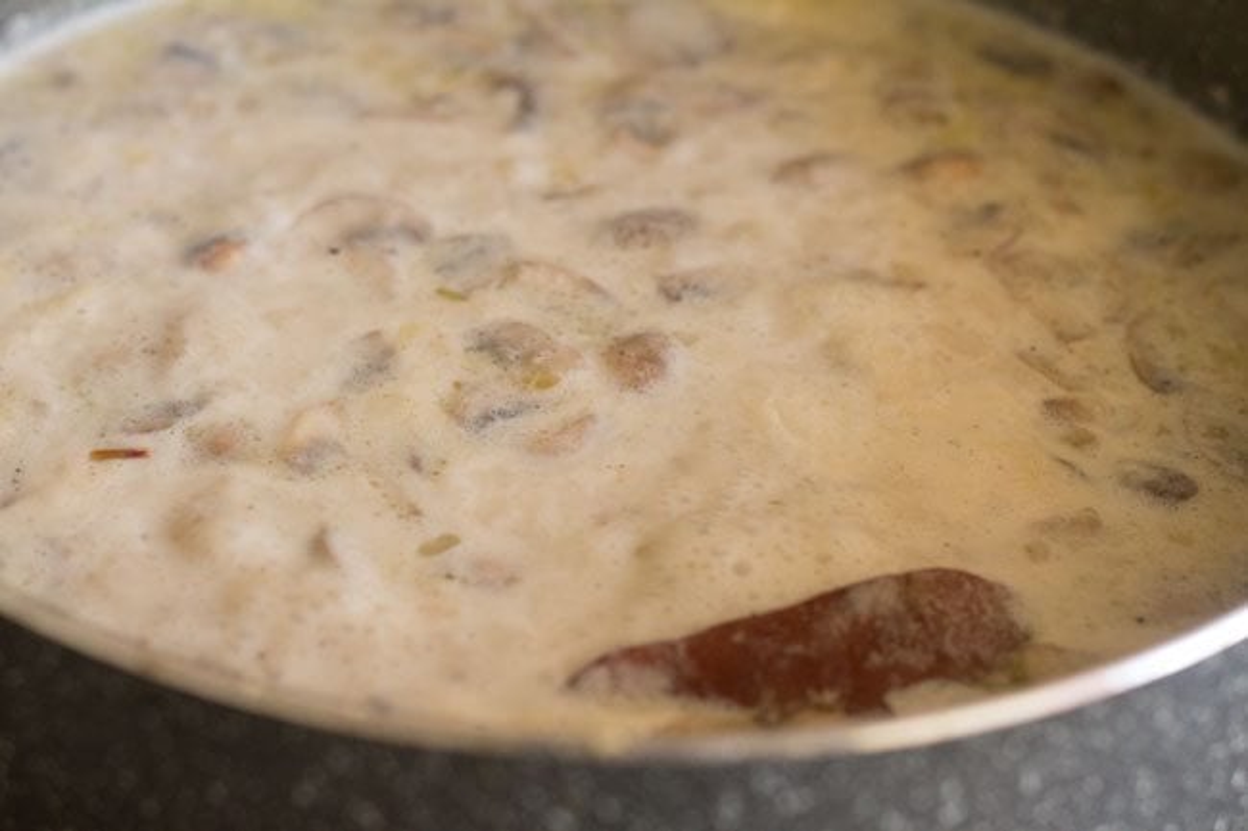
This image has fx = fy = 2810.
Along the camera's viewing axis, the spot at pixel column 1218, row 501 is 46 cm out.
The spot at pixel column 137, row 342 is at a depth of 48 cm.
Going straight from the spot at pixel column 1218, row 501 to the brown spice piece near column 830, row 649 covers 9 cm.
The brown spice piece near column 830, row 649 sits 41 cm from the camera.
